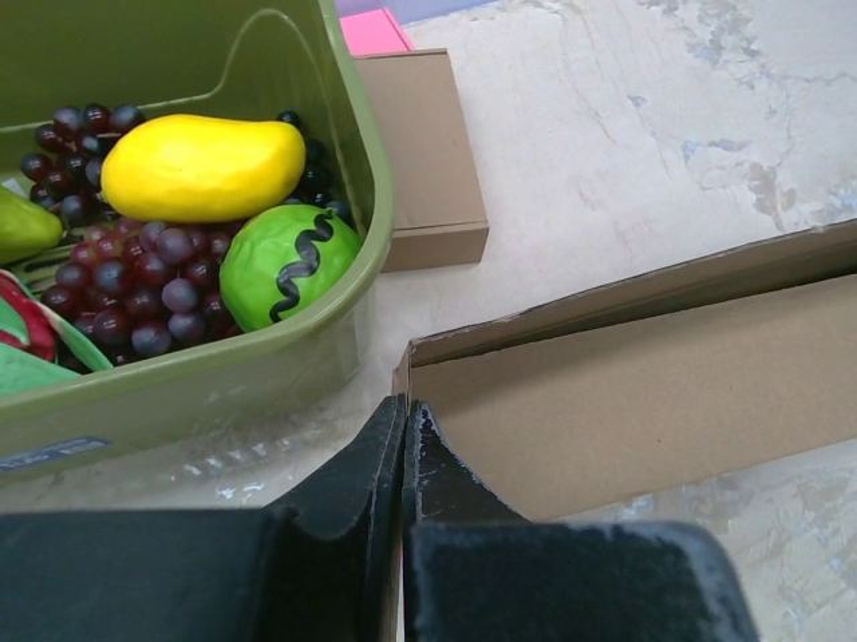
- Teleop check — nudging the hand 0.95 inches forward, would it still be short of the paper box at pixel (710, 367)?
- Yes.
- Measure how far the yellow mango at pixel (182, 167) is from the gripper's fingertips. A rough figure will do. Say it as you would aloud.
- Nine inches.
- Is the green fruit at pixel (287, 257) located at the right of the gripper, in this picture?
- No.
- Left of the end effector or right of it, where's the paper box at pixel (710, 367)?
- Right.
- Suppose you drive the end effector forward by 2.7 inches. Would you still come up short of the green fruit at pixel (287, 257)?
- Yes.
